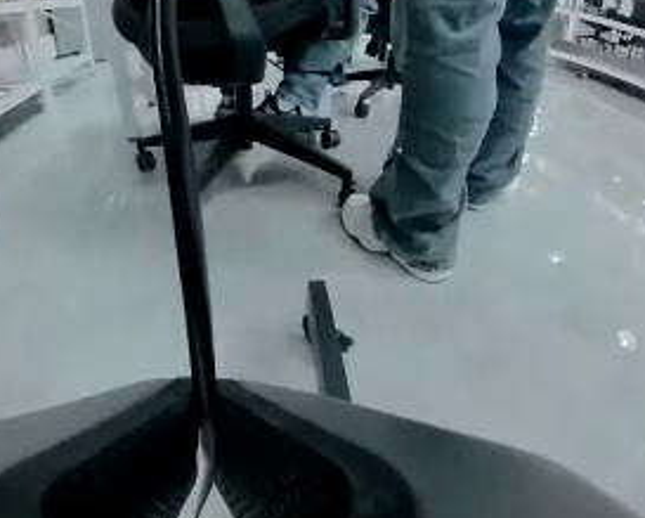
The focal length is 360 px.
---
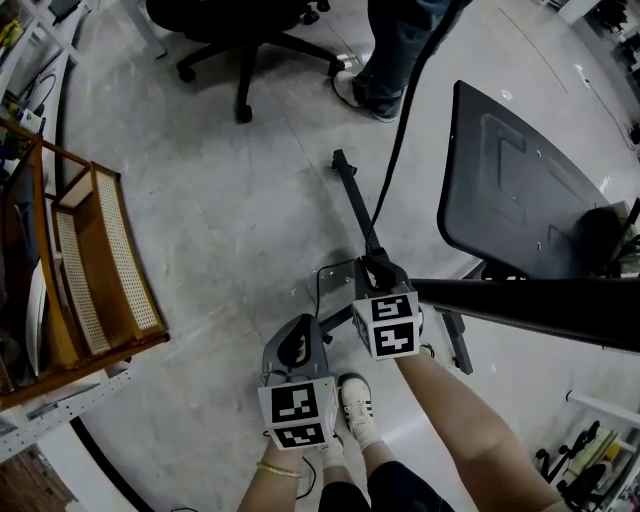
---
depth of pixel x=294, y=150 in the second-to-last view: 87.4 centimetres.
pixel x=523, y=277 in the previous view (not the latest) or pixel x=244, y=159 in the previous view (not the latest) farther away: Pixel x=244, y=159 in the previous view (not the latest).
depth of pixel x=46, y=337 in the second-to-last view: 48.7 centimetres.
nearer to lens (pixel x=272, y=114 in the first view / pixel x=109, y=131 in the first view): Pixel x=272, y=114 in the first view.
